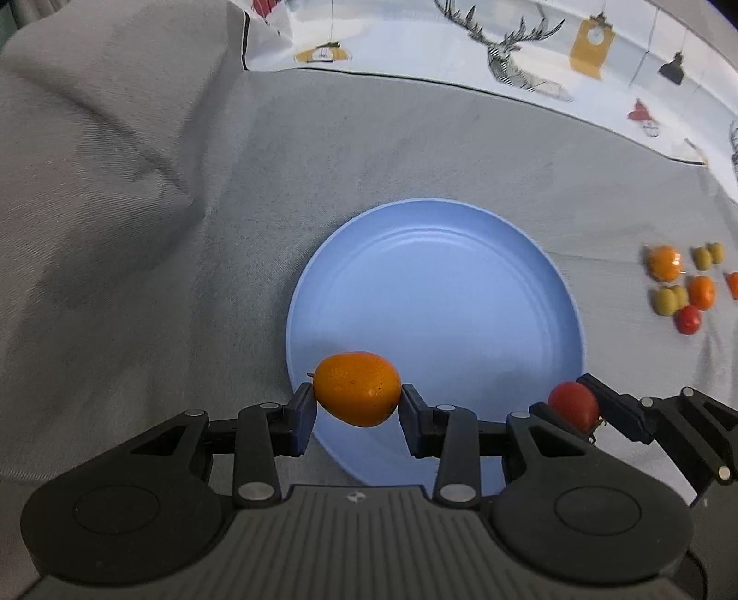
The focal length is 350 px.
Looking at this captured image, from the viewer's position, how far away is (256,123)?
0.266 metres

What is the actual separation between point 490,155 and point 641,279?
7.21 inches

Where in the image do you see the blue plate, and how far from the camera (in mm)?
[433,295], 214 mm

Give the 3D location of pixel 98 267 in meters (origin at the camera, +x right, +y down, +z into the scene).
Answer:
(-0.130, -0.021, 0.133)

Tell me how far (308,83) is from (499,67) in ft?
0.777

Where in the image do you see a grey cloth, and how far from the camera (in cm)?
(184,276), 21.3 cm

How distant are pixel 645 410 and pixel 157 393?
27.0 centimetres

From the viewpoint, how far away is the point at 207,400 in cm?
19.1

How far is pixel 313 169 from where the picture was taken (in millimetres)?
253

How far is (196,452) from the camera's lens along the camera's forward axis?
0.077 meters

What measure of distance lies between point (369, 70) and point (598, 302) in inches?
12.39

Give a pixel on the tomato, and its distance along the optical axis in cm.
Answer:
(573, 404), 14.5 cm

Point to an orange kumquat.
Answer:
(357, 389)

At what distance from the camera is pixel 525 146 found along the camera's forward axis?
27.6 cm

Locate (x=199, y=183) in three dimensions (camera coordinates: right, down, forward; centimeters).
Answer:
(-11.6, -9.0, 21.6)

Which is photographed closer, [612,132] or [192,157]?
[192,157]

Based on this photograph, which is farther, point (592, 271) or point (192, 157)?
point (592, 271)

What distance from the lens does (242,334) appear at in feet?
0.679

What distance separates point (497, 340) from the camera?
0.679 ft

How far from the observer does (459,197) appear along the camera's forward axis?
0.251 metres

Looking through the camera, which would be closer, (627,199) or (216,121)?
(216,121)
